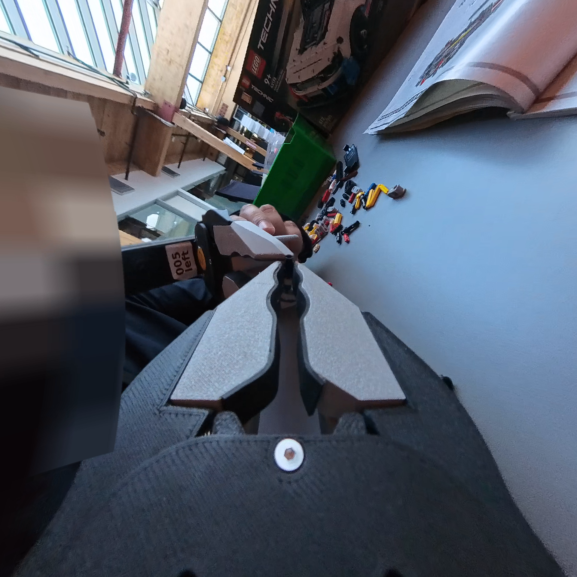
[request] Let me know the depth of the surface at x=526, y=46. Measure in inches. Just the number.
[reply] 4.6
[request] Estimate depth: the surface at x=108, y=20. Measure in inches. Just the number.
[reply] 151.2
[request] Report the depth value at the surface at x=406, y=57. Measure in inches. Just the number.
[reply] 14.5
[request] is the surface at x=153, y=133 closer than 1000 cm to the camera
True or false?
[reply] true
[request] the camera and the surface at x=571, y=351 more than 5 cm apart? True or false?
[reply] true
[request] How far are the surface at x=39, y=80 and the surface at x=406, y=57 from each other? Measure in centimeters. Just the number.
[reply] 405.0
